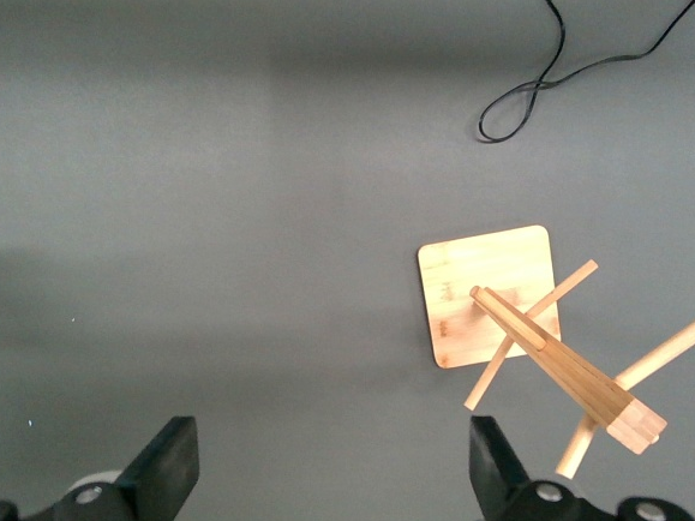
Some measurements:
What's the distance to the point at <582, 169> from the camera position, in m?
Around 0.562 m.

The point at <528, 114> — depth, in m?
It's about 0.555 m away.

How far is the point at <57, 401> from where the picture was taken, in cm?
The camera is 62.4 cm from the point at <57, 401>.

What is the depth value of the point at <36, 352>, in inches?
24.2 in.

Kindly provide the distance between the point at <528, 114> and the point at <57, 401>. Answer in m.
They're about 0.714 m apart.

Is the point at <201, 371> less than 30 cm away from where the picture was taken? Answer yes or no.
no

